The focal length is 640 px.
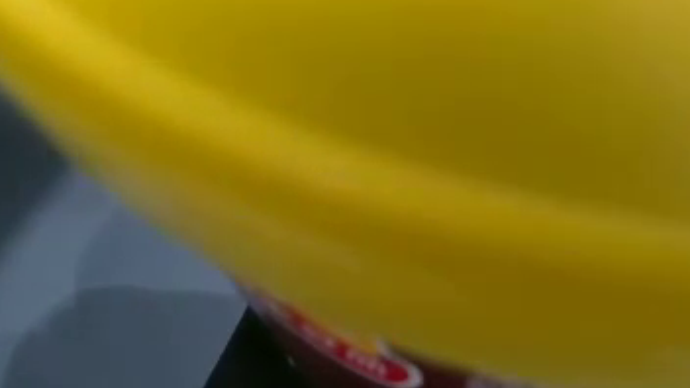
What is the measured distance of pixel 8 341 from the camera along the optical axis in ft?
0.87

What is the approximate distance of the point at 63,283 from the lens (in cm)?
28.1

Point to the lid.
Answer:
(481, 98)

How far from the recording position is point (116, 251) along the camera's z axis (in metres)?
0.29

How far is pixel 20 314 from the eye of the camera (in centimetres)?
27.2

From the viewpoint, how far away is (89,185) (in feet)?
1.00
